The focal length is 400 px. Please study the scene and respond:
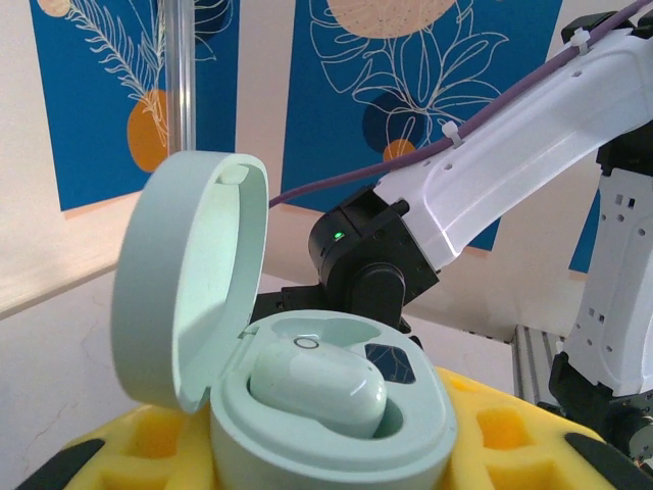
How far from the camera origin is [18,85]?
546 mm

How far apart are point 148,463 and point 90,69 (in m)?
0.741

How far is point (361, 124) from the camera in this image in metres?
0.717

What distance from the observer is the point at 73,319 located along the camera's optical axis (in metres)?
0.594

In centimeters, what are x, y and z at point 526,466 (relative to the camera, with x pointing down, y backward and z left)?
(3.5, -6.2, -3.1)

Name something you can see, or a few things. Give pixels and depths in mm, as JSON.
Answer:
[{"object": "mint charging case", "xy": [337, 429], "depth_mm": 67}]

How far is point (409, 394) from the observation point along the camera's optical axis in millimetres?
75

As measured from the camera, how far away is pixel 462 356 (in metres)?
0.615

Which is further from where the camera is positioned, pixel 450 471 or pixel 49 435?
pixel 49 435

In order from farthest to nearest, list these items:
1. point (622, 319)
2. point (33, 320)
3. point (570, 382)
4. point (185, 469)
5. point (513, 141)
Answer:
point (33, 320) → point (570, 382) → point (622, 319) → point (513, 141) → point (185, 469)

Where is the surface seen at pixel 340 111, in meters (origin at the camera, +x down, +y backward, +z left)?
(-0.240, -0.725, -0.024)

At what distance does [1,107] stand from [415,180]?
588 millimetres

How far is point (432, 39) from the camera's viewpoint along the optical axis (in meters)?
0.636

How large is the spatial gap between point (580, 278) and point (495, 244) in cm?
14.5

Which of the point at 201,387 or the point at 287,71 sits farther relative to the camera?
the point at 287,71

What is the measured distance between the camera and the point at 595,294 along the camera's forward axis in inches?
13.61

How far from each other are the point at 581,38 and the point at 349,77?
0.492 m

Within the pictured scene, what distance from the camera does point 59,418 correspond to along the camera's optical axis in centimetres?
43.1
